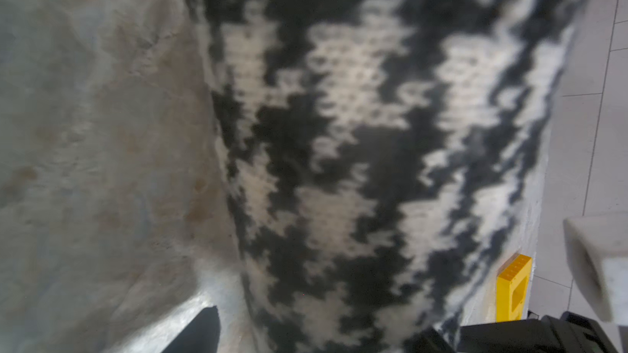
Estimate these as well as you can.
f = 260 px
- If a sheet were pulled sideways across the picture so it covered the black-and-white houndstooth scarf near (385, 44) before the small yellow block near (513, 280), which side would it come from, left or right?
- left
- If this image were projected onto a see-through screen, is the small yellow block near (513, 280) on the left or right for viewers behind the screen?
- left
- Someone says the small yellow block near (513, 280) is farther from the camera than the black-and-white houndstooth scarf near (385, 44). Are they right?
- yes
